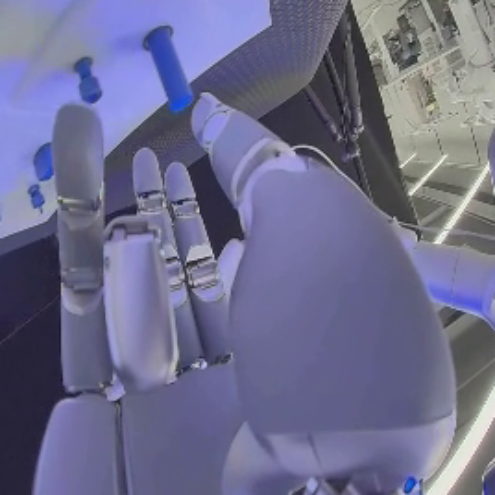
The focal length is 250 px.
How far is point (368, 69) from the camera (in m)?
1.178
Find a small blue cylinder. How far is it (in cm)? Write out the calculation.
Pixel: (176, 85)
Edges: (155, 30), (182, 110)
Size in the image = sqrt((182 - 155)^2 + (110 - 30)^2) = 84 px
True size: about 4.7 cm
Distance from the camera = focal length * true size / size in the image = 250 * 4.7 / 84 = 14.0 cm
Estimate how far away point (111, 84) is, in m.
0.153
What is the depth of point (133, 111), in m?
0.219
